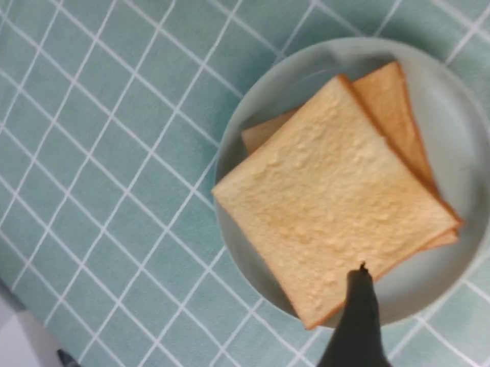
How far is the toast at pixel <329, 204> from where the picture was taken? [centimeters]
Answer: 28.7 cm
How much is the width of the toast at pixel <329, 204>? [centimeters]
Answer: 10.8 cm
